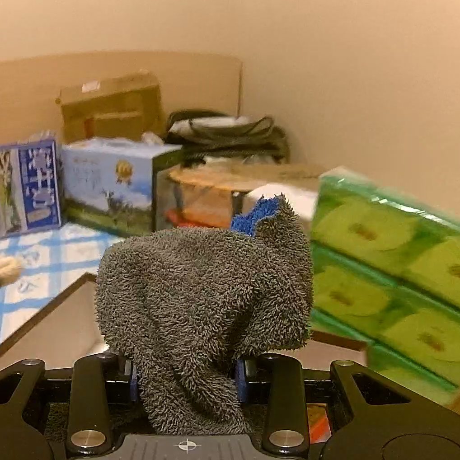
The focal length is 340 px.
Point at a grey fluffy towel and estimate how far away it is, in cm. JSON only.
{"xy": [186, 301], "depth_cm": 10.5}
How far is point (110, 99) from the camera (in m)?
1.235
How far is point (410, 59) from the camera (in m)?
0.693
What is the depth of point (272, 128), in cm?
128.7
